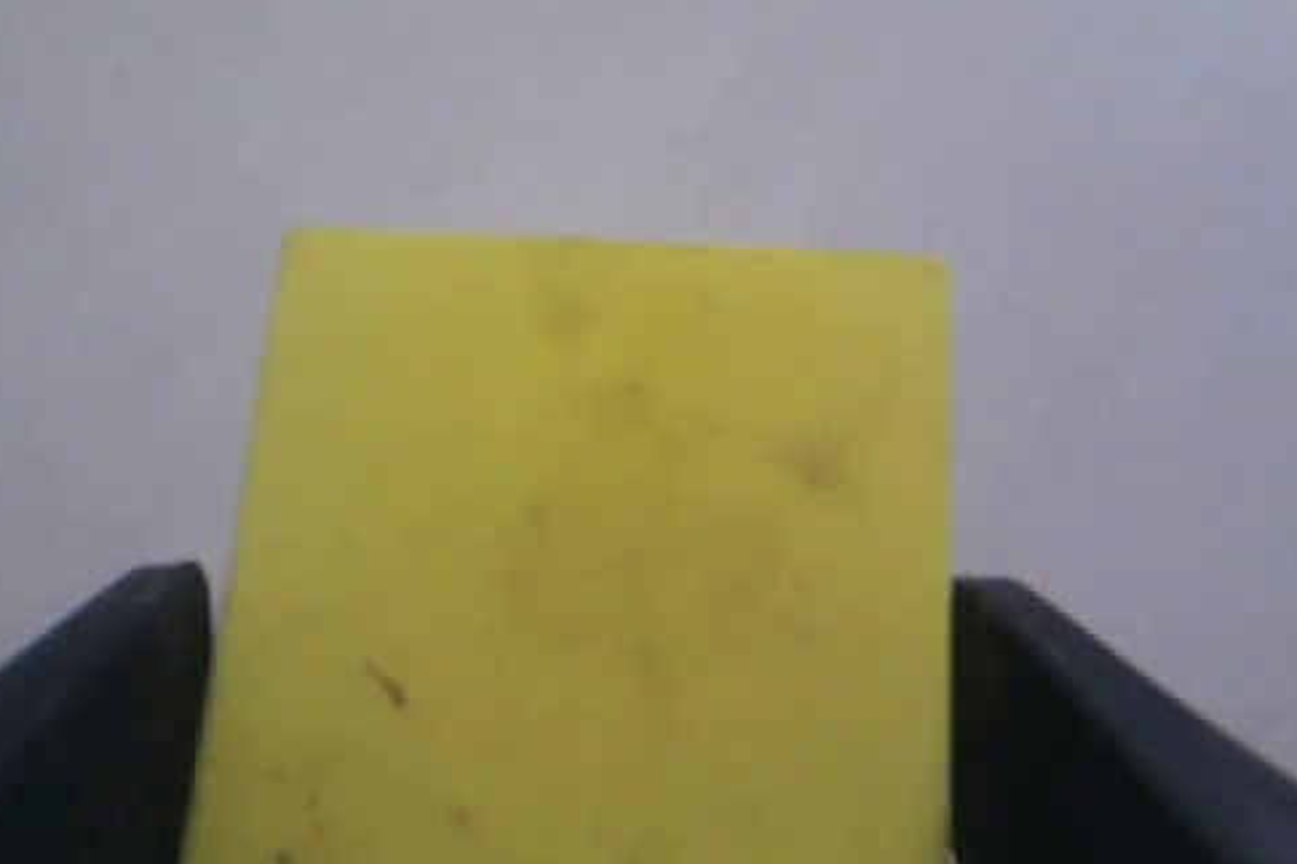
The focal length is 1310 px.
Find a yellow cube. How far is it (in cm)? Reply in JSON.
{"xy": [584, 686], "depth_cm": 9.9}
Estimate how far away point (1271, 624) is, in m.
0.234
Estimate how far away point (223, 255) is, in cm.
26.8
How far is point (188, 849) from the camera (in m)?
0.096
